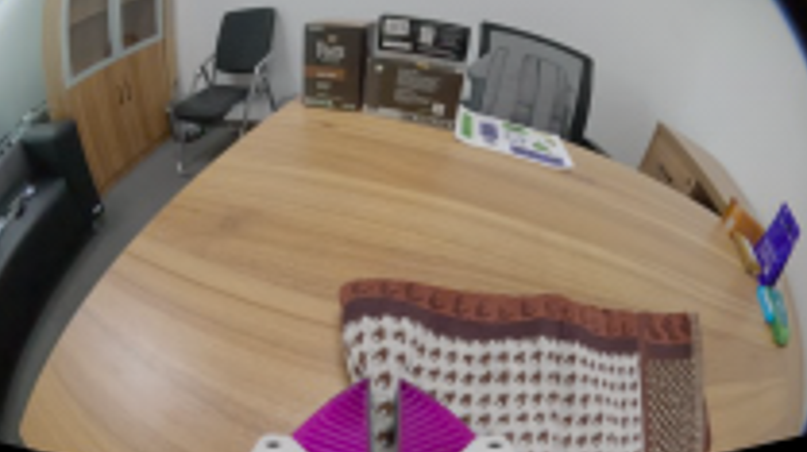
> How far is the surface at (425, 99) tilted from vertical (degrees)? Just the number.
4
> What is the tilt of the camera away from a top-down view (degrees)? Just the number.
49
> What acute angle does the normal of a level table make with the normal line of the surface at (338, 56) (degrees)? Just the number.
89
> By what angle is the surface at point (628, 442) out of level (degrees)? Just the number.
8
